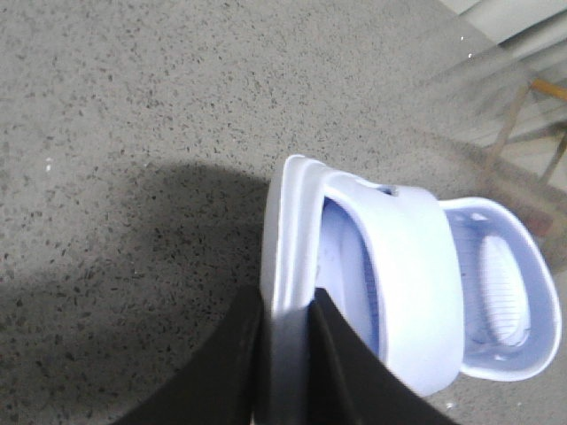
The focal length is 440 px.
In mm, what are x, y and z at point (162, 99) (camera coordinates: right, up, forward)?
(-61, 48, 219)

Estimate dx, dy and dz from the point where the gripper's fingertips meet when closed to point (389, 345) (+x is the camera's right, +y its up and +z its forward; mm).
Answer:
(32, -12, 14)

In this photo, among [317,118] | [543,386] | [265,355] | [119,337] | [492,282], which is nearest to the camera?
[265,355]

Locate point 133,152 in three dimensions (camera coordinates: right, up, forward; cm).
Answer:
(-6.8, 1.9, 19.8)

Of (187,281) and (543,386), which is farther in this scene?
(543,386)

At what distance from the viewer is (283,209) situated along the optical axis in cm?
11.7

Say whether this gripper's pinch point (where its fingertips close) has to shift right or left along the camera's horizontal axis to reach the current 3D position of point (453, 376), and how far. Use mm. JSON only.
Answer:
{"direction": "right", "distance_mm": 58}

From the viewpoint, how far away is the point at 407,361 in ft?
0.441

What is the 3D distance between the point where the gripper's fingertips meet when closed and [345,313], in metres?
0.067

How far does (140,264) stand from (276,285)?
0.332 feet

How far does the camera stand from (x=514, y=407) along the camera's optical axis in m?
0.386

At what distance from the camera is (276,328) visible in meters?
0.098

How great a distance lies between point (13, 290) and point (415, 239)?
0.138m

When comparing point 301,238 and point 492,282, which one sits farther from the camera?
point 492,282

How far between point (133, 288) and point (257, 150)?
11.0 cm

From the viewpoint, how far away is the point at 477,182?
1.608ft

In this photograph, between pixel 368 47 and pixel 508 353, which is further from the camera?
pixel 368 47

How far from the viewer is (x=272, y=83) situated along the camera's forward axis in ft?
0.933

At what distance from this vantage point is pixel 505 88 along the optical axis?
2.291ft

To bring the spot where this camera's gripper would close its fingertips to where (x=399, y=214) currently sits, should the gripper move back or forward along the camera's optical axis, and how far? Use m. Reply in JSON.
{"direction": "forward", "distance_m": 0.035}

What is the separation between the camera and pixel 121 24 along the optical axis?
0.705ft

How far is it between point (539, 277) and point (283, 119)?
0.553 ft

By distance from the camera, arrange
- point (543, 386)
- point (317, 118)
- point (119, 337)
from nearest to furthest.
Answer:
point (119, 337), point (317, 118), point (543, 386)

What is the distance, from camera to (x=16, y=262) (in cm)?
15.4

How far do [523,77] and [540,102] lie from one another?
0.260ft

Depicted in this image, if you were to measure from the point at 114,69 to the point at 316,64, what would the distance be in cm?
16.7

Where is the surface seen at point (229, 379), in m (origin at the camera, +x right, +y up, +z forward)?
(-0.009, -0.030, 0.072)
